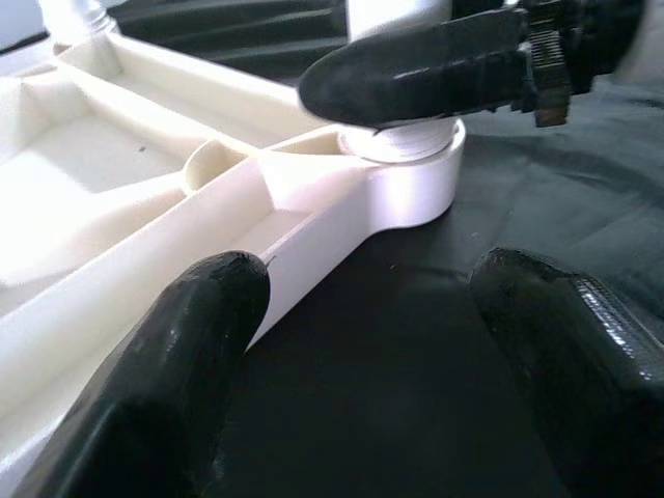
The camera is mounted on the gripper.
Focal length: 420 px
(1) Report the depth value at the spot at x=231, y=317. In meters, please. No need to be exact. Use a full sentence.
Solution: The z-distance from the camera to the spot at x=231, y=317 is 0.08 meters.
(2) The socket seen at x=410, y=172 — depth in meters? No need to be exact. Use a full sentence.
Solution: The camera sees the socket seen at x=410, y=172 at a depth of 0.16 meters.
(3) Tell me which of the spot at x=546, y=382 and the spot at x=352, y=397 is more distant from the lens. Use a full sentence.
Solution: Of the spot at x=546, y=382 and the spot at x=352, y=397, the camera is farther from the spot at x=352, y=397.
